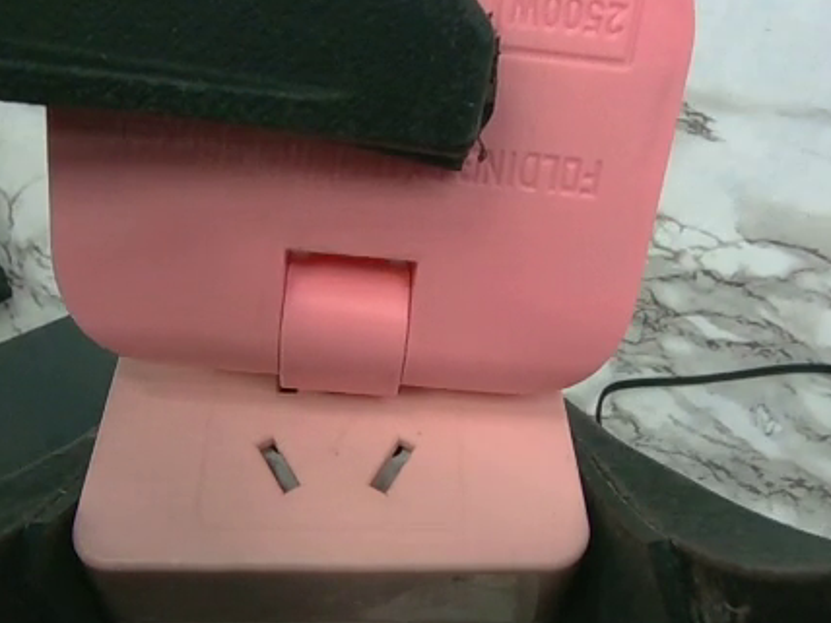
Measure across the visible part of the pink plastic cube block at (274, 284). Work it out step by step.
Real size ≈ 6.2 cm
Endpoints: (61, 284), (639, 284)
Size in pixels = 639 - 61 = 578 px
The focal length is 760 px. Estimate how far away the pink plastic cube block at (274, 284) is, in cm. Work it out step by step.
Distance = focal length × real size / size in pixels = 760 × 6.2 / 578 = 8.2 cm
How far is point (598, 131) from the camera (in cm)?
7.7
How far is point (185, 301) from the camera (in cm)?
8.2
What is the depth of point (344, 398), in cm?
9.4
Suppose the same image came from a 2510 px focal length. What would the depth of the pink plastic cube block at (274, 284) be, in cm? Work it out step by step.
Distance = focal length × real size / size in pixels = 2510 × 6.2 / 578 = 26.9 cm
